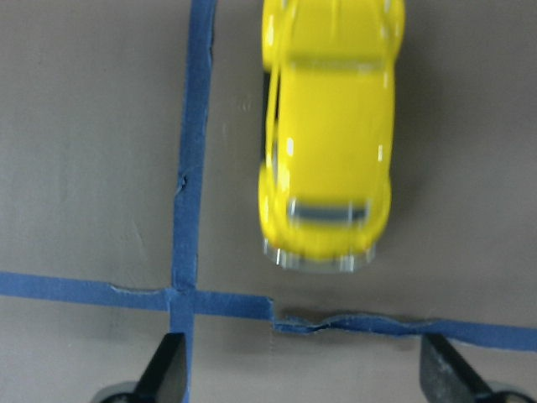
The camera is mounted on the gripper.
side-to-side offset of the car seen at column 329, row 135 from fingertips
In metres, please. Tell me briefly. Answer: About 0.006m right.
wrist view, how much up or down to line the jaws with the car seen at column 329, row 135 in metres? Tell me briefly. Answer: 0.082m up relative to the gripper axis.
